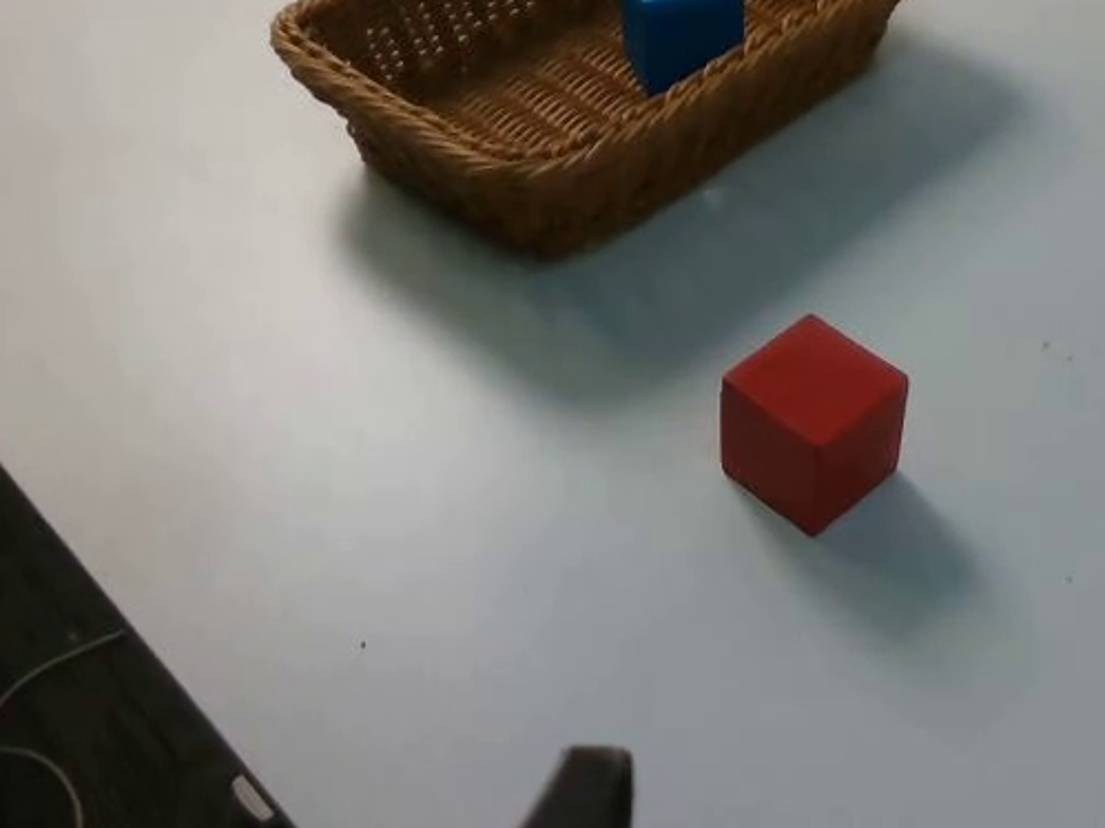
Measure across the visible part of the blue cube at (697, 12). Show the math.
Real size: about 5.8 cm
Opposite edges: (624, 26), (741, 5)
Size in pixels = sqrt((741 - 624)^2 + (26 - 5)^2) = 119 px
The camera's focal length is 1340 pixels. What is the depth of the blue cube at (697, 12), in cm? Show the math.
Distance from the camera = focal length * real size / size in pixels = 1340 * 5.8 / 119 = 65.3 cm
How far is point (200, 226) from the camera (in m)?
0.632
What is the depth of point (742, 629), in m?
0.473
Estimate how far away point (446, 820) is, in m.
0.428
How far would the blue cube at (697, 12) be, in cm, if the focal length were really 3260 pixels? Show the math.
Distance from the camera = focal length * real size / size in pixels = 3260 * 5.8 / 119 = 158.9 cm
